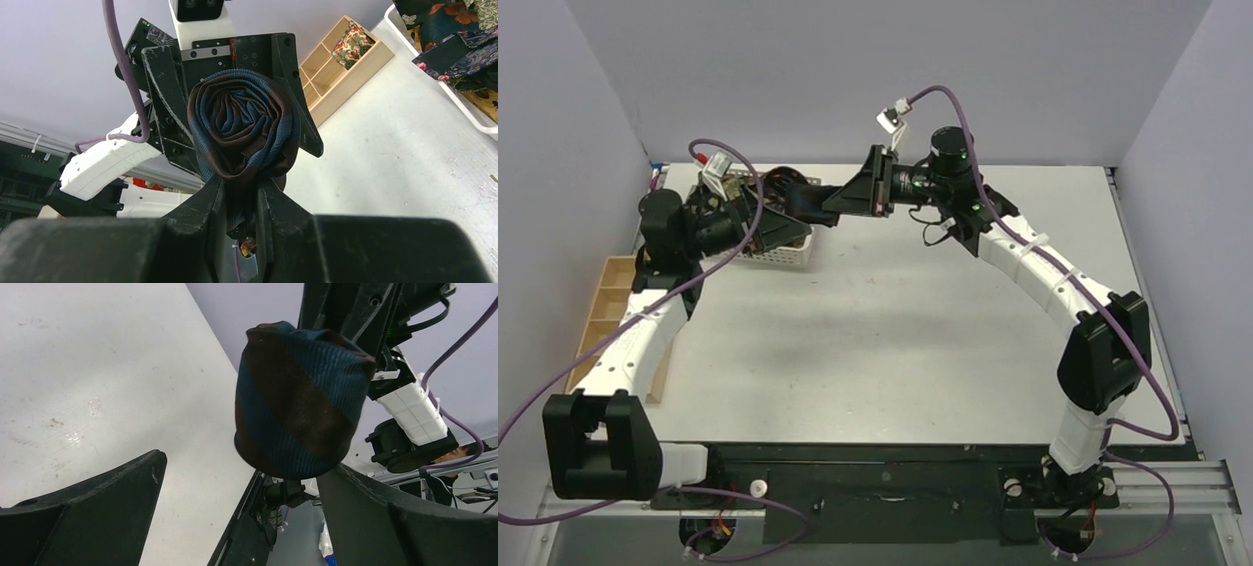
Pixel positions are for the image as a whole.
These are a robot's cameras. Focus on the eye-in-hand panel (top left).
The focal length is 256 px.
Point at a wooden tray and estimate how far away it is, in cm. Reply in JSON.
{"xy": [329, 65], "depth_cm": 58.1}
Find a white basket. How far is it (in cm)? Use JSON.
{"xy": [469, 111], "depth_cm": 29.5}
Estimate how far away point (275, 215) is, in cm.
7.8
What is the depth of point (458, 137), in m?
0.367
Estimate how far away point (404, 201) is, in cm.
39.5
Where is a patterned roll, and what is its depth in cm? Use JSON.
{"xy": [353, 38], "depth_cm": 50.0}
